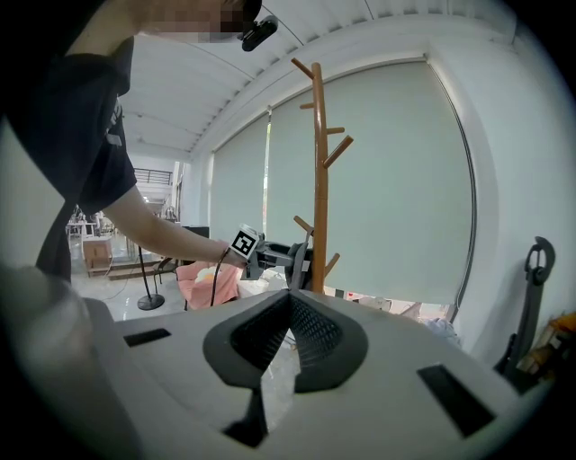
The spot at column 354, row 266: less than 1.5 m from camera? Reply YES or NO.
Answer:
YES.
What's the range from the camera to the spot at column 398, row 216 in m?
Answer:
Its depth is about 0.78 m.
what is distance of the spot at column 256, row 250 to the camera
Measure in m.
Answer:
Approximately 0.37 m.
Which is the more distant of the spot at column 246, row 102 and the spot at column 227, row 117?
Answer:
It's the spot at column 227, row 117.
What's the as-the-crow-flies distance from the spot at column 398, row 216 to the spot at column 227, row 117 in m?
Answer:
Around 2.58 m, point to point.
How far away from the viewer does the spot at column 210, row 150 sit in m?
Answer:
Estimated at 2.53 m.
